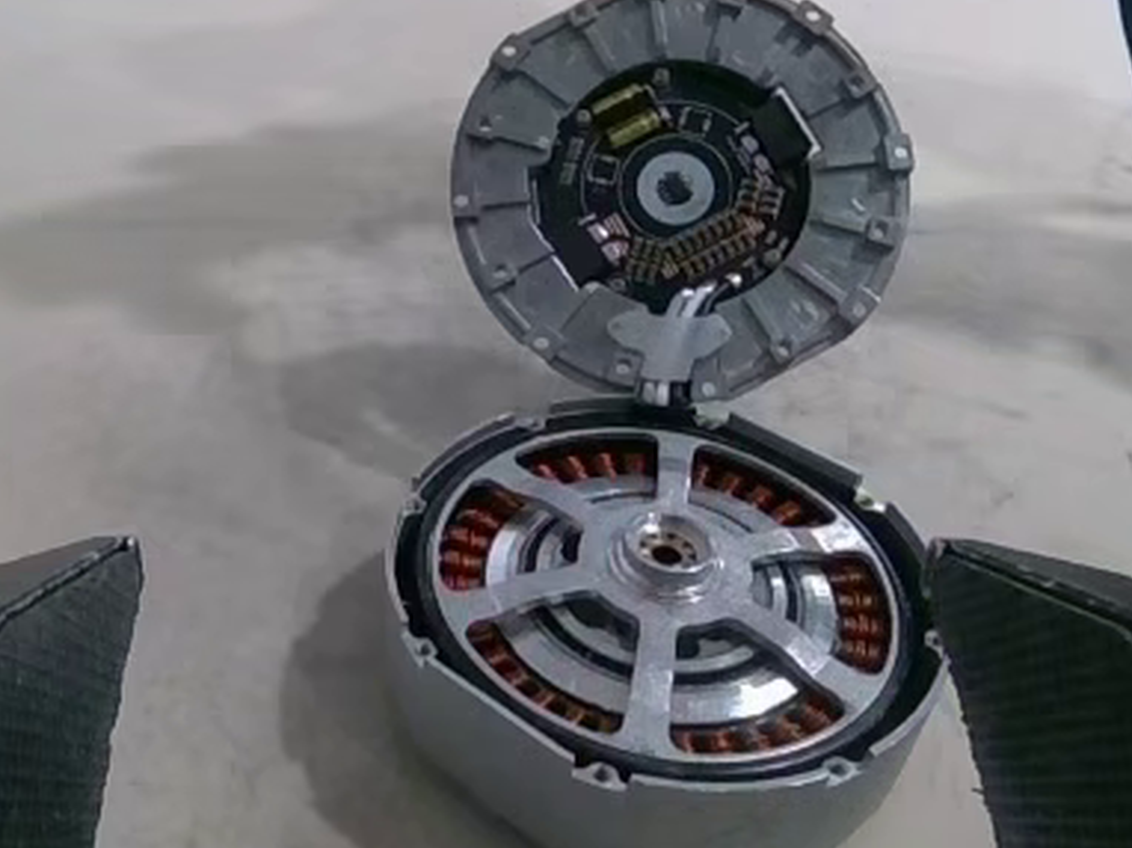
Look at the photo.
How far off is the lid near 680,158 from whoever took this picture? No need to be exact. 21 centimetres
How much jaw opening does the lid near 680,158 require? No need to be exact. 8 centimetres
